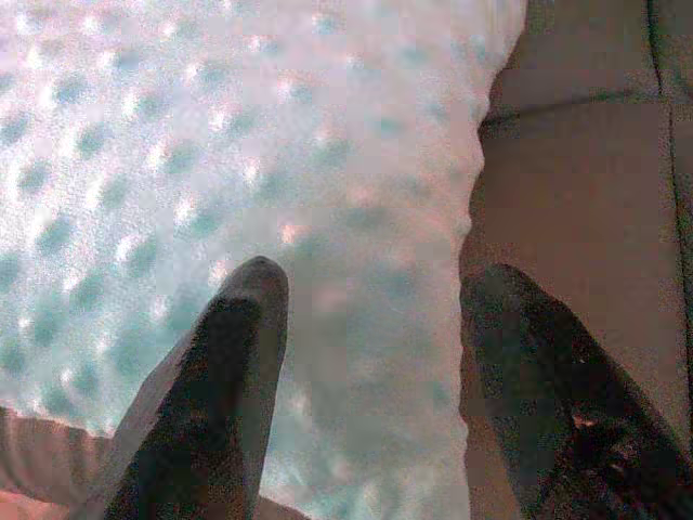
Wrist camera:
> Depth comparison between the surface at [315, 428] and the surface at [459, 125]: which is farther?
The surface at [459, 125].
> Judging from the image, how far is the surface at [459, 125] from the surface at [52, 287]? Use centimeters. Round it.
About 14 cm.
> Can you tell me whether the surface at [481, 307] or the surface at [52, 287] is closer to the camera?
The surface at [481, 307].
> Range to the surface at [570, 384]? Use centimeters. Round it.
About 6 cm.
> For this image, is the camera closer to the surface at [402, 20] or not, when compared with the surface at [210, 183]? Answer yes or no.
No.
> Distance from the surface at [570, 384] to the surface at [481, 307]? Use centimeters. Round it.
About 3 cm.
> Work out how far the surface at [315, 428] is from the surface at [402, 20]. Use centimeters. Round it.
About 14 cm.
